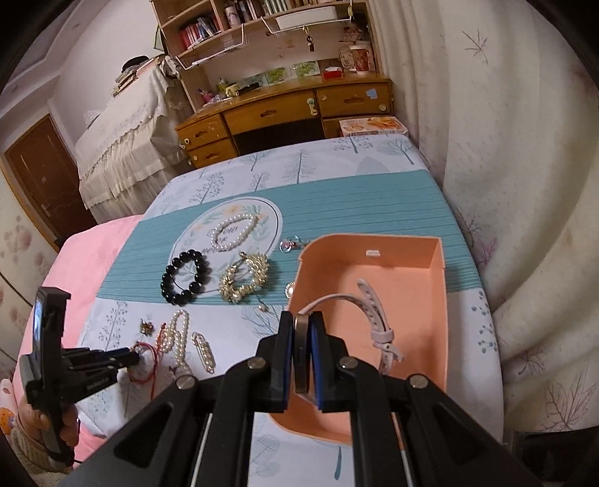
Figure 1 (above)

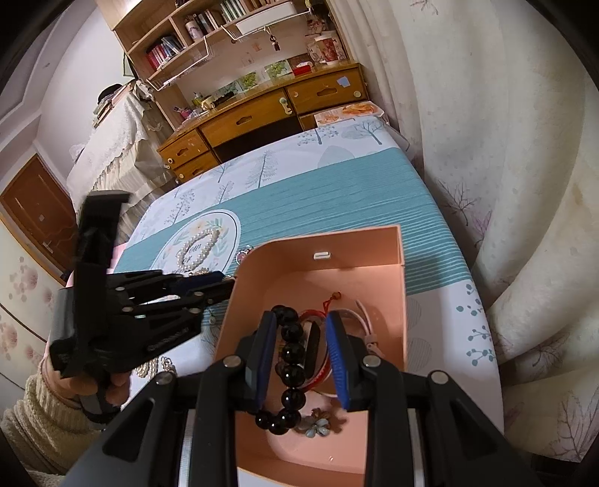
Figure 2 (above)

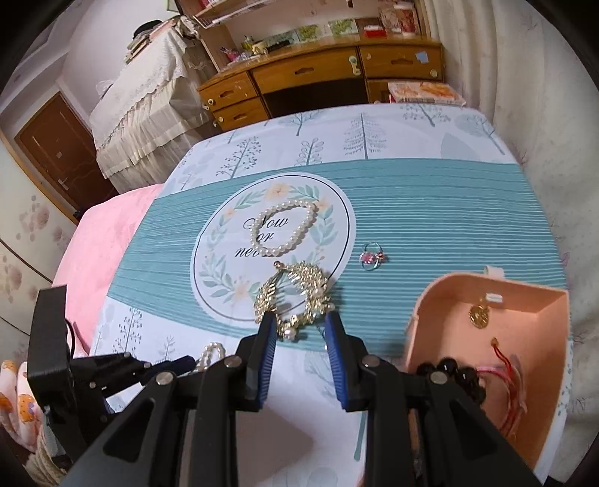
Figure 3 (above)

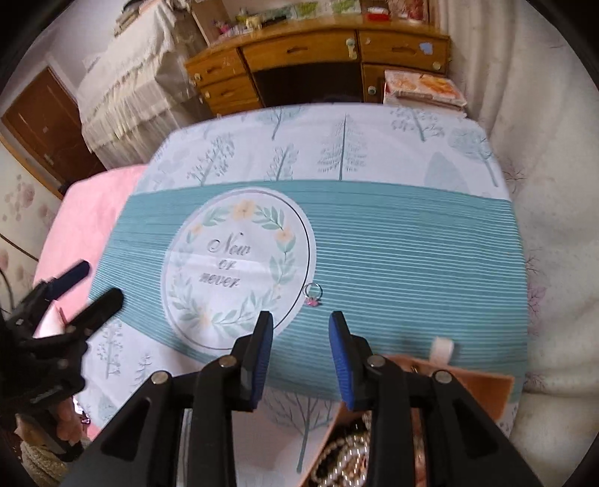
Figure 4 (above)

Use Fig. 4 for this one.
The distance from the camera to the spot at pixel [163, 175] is 36.6 centimetres.
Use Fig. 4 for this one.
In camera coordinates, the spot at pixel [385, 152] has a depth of 26.0 centimetres.
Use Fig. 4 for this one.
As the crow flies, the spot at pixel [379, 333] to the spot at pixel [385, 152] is 22.1 centimetres.
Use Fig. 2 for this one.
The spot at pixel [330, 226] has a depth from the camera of 24.8 centimetres.
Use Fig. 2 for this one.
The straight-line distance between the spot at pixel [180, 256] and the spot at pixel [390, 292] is 30.6 centimetres.
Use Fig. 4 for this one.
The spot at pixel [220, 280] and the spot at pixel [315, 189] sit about 15.0 centimetres from each other.
